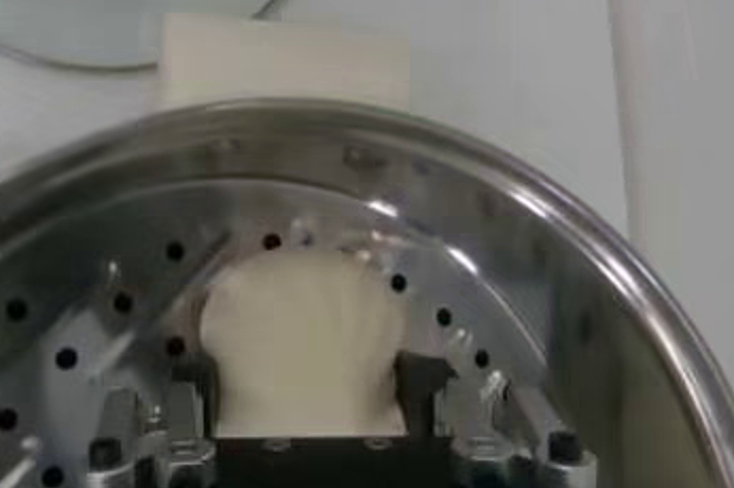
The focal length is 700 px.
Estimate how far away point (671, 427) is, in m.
0.24
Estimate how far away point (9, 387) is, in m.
0.22
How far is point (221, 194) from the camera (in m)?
0.25
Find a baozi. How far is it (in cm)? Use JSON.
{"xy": [304, 344], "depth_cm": 23.8}
